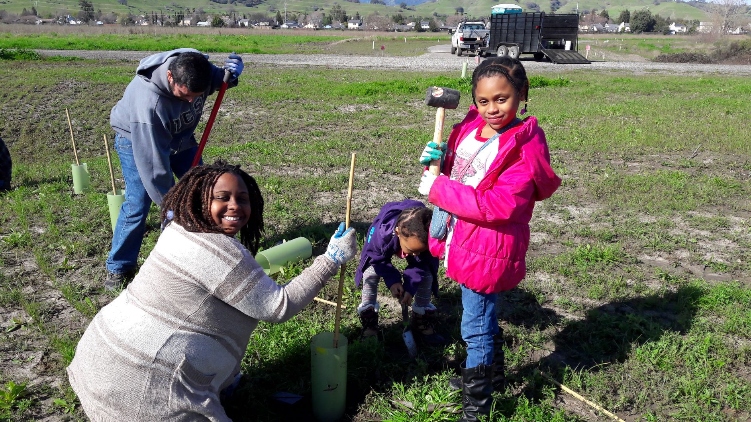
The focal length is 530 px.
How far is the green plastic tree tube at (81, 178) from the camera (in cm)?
589.5
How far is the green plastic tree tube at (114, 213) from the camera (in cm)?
479.3
